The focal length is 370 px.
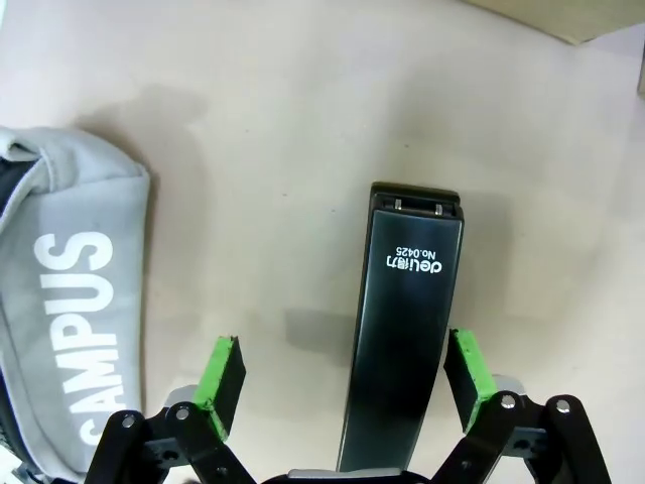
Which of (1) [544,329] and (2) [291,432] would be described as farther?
(2) [291,432]

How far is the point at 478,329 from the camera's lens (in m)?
0.15

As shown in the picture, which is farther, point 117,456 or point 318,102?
point 318,102

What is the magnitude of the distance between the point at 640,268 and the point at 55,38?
30.5cm

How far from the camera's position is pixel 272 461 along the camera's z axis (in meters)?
0.21

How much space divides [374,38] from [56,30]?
0.532 ft

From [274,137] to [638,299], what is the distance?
0.18 m

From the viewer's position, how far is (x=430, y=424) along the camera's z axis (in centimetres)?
17.1

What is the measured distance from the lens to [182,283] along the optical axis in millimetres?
168

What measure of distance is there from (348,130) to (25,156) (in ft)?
0.38

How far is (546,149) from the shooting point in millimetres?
115

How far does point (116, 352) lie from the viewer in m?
0.17

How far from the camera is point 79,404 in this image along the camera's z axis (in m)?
0.17

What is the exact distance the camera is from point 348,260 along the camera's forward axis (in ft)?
0.48

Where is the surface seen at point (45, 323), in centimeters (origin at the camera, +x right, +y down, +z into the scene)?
(-12.8, 3.4, 13.5)

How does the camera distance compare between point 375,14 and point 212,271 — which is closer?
point 375,14

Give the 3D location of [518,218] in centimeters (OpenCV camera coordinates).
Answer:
(7.5, -1.2, 12.7)
